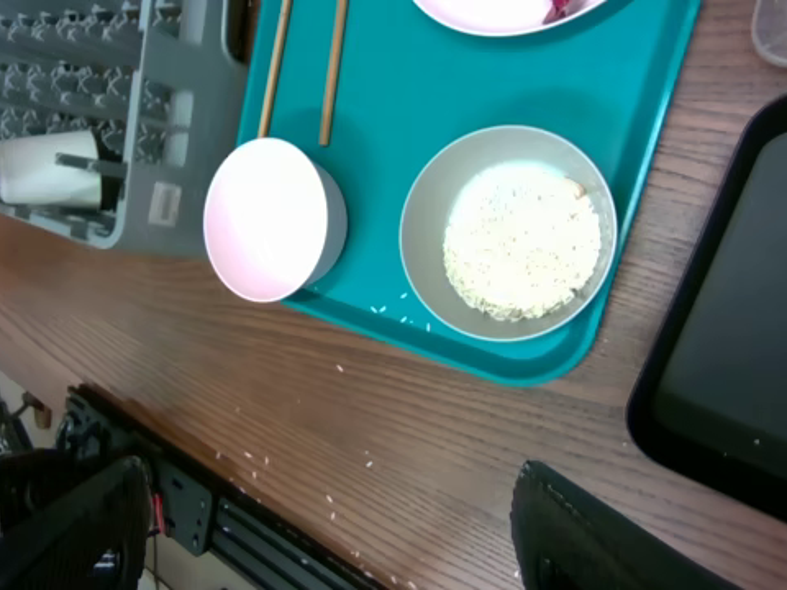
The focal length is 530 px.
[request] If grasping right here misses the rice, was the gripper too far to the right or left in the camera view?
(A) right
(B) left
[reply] B
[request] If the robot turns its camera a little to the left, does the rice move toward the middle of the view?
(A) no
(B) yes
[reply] A
